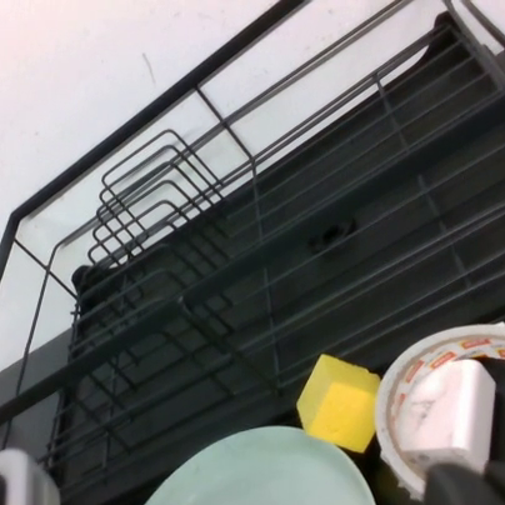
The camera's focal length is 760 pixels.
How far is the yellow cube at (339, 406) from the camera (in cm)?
46.2
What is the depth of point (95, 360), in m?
0.472
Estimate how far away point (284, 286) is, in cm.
58.1
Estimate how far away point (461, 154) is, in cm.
54.6
